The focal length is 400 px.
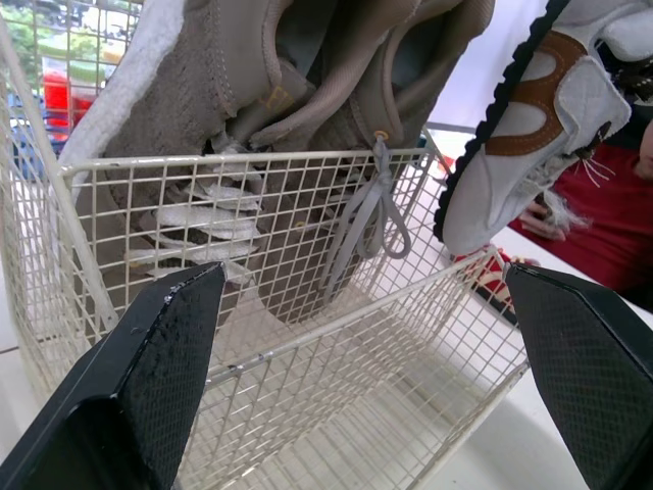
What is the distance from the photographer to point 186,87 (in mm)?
139

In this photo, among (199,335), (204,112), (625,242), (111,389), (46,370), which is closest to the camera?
(111,389)

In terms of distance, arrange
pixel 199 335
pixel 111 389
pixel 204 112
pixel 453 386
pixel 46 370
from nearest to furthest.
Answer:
pixel 111 389
pixel 199 335
pixel 204 112
pixel 46 370
pixel 453 386

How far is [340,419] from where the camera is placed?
28.9cm

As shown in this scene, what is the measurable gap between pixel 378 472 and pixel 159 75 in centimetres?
26.2

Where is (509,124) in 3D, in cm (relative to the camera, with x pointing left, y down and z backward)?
(-10.1, -6.8, -22.3)

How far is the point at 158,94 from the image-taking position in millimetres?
139

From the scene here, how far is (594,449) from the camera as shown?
69 mm

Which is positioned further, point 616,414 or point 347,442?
point 347,442

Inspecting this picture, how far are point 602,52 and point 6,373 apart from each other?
0.377m

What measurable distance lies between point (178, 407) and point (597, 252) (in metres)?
1.092

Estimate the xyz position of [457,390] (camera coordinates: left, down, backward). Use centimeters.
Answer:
(-11.3, 12.6, -35.0)

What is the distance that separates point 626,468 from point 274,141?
0.148m

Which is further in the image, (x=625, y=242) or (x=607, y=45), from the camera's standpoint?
(x=625, y=242)

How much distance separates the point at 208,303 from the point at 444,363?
326mm

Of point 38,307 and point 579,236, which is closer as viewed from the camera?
point 38,307

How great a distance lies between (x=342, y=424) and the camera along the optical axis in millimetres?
287

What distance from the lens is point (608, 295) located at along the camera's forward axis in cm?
7.3

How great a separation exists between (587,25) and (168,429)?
0.810 feet

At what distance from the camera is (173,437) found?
0.071m

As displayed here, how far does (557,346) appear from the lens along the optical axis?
7.9cm

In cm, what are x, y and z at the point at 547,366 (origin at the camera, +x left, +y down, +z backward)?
(-4.5, 2.5, -8.3)

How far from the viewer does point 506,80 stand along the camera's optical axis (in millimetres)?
216
